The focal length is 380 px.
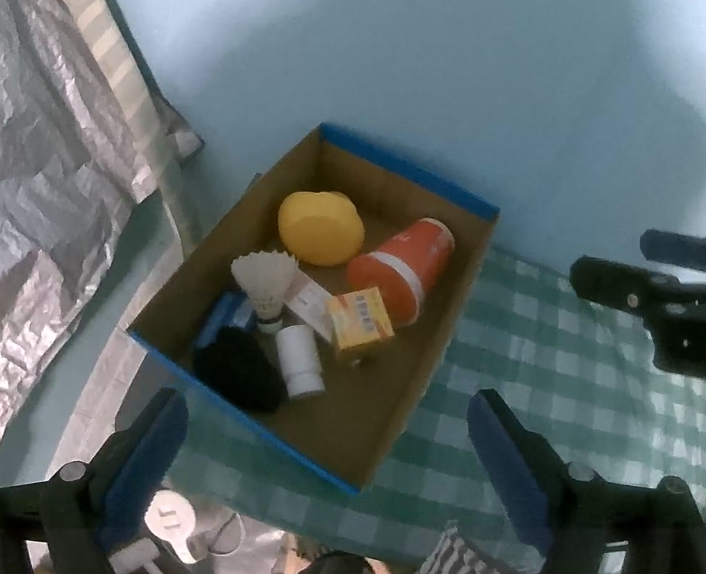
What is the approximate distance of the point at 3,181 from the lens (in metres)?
0.277

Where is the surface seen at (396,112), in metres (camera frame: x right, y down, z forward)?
(0.048, -0.185, 0.375)

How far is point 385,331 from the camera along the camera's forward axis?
33.4 cm

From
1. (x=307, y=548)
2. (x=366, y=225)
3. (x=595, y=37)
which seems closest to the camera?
(x=595, y=37)

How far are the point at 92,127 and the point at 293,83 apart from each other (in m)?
0.273

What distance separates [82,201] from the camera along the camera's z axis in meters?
0.395

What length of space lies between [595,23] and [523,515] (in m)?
0.349

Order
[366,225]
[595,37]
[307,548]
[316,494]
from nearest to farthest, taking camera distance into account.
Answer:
[595,37] < [316,494] < [366,225] < [307,548]

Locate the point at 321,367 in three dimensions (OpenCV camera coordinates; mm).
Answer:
(-31, 82, 383)

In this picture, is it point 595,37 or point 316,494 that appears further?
point 316,494

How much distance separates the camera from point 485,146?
1.233 feet

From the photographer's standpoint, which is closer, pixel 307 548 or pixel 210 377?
pixel 210 377

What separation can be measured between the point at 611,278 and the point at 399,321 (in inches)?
10.41

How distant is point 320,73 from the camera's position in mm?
356

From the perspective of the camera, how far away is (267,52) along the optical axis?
0.346m

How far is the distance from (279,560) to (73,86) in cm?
114.8

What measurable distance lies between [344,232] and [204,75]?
0.261 meters

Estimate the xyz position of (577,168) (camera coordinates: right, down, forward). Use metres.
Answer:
(0.249, -0.128, 0.355)

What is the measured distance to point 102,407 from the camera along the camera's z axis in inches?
25.48

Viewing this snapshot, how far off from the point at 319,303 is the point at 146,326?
6.88 inches

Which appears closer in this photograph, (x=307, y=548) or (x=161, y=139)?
(x=161, y=139)

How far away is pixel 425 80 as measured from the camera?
33.2 cm

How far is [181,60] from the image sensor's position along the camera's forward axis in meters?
0.370
